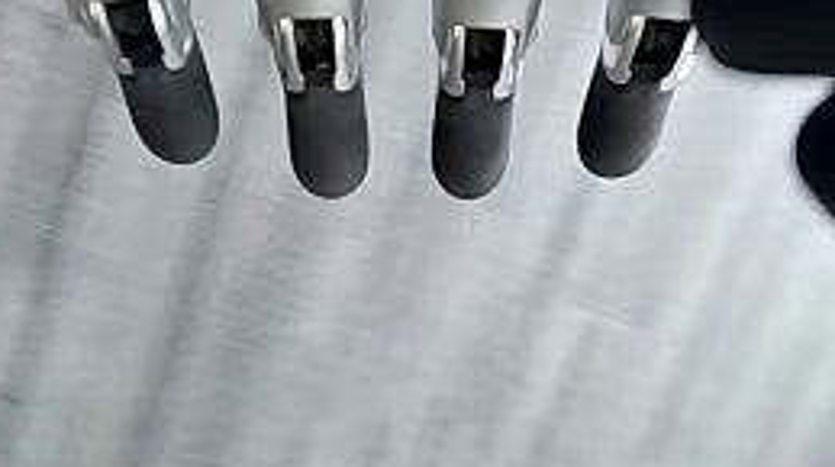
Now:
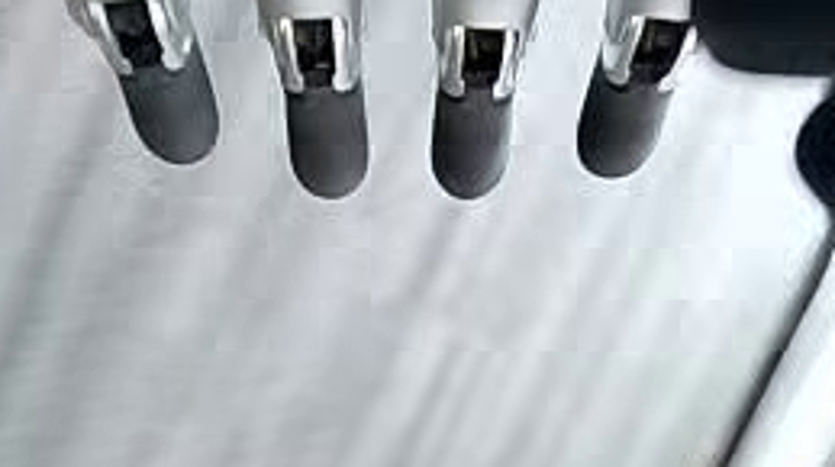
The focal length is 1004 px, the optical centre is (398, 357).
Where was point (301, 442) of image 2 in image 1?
[444, 435]
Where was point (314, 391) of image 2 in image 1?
[454, 384]
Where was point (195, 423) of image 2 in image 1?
[341, 422]
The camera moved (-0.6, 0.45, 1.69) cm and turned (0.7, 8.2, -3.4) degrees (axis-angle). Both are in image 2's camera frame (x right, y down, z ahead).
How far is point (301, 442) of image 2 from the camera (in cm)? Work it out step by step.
Same point in image 1: (444, 435)
Lens distortion: small
Without the rotation = (444, 435) rotated by (-0.7, -8.2, 3.4) degrees = (295, 446)
Shift in x = 295 - 301 = -6 px, too small to triangulate
Estimated depth ≈ 87.6 cm
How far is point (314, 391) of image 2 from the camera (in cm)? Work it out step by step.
Same point in image 1: (454, 384)
Lens distortion: small
Without the rotation = (454, 384) rotated by (-0.7, -8.2, 3.4) degrees = (308, 395)
Shift in x = 308 - 314 = -6 px, too small to triangulate
Estimated depth ≈ 86.1 cm
